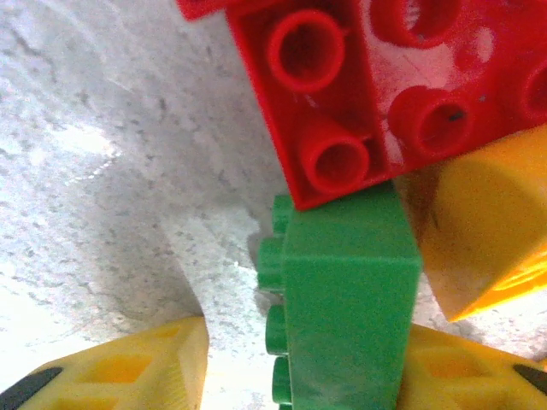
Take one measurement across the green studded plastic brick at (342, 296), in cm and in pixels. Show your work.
True size ≈ 1.9 cm
Edges: (283, 296), (414, 296)
Apparent size = 414 - 283 = 131 px
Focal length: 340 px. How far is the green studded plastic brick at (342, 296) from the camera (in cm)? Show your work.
Depth = focal length × true size / apparent size = 340 × 1.9 / 131 = 4.9 cm
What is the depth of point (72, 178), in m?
0.068
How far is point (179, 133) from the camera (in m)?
0.066
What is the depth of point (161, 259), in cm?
8.0
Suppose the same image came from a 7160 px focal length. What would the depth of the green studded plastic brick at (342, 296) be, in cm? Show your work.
Depth = focal length × true size / apparent size = 7160 × 1.9 / 131 = 103.8 cm
